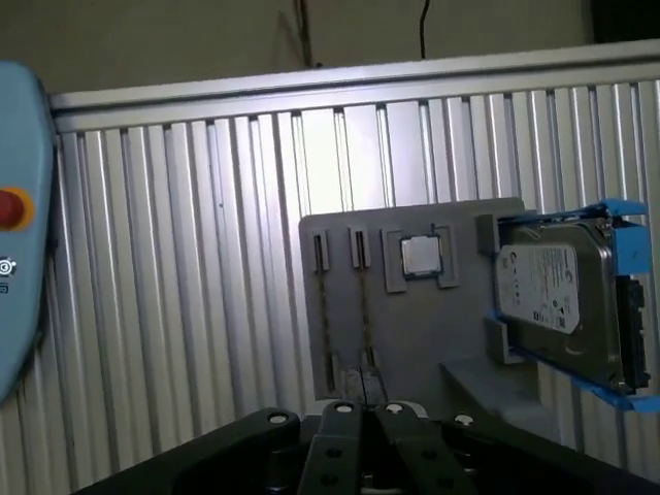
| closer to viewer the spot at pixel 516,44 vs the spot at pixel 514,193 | The spot at pixel 514,193. |
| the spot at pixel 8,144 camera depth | 34.0 centimetres. |
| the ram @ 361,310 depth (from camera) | 36.6 centimetres. |
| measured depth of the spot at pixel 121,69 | 115.3 centimetres. |
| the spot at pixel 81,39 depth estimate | 116.2 centimetres. |
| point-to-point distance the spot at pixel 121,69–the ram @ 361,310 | 115.9 centimetres. |
